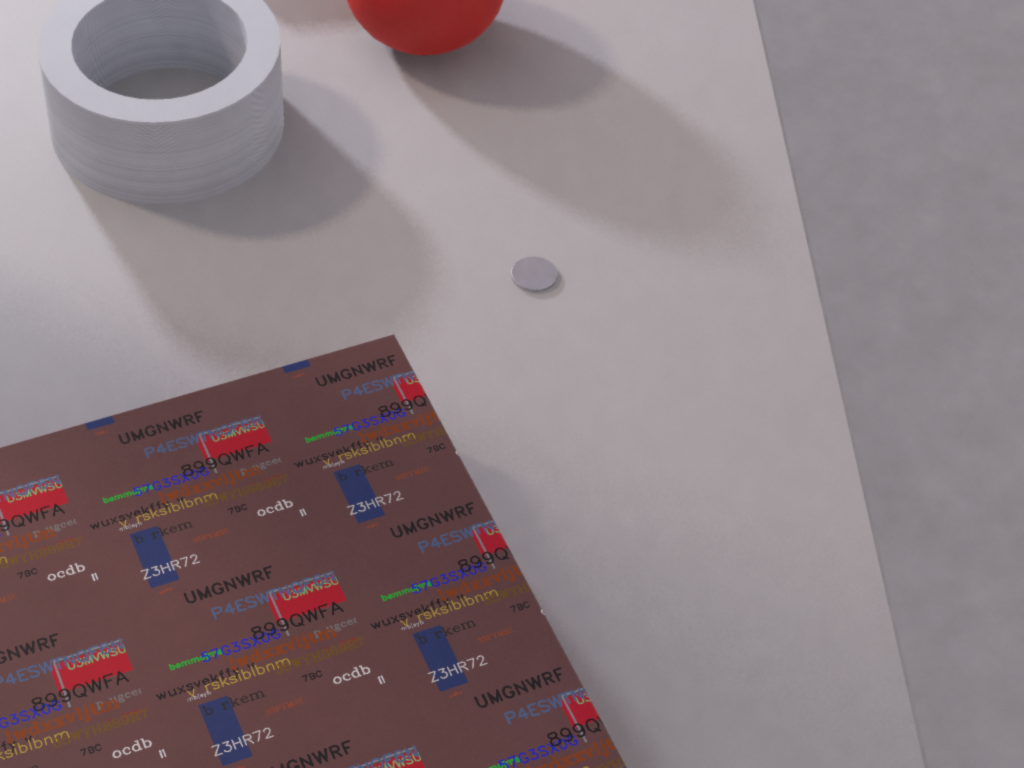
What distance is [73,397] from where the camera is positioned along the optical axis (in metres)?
0.879

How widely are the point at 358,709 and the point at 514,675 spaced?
5.4 cm

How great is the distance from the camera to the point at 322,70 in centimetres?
101.6

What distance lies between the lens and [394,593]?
2.483ft

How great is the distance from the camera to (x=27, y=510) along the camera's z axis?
773 millimetres

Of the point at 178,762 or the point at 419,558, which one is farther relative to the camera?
the point at 419,558

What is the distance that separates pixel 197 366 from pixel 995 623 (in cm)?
111.0

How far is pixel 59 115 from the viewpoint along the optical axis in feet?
3.086

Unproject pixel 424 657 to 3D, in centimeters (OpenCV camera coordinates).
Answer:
(-3.0, 9.2, 74.0)

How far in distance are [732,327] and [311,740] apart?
294 millimetres

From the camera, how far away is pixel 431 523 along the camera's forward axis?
0.778m

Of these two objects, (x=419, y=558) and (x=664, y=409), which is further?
(x=664, y=409)

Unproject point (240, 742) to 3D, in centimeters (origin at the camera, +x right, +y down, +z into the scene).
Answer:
(-8.9, 11.7, 71.5)

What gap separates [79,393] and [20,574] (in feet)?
0.459

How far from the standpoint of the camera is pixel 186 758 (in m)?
0.710

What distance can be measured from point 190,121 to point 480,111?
0.146 metres

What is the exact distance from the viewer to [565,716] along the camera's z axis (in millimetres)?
727

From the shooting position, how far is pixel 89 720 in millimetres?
718

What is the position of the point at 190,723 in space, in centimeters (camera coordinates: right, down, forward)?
(-10.5, 11.1, 71.9)

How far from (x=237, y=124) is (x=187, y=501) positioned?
0.220 m

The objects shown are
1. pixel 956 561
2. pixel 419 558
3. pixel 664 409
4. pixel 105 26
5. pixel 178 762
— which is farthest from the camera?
pixel 956 561

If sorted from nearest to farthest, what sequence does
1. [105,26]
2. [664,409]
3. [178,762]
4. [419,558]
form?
[178,762] < [419,558] < [664,409] < [105,26]
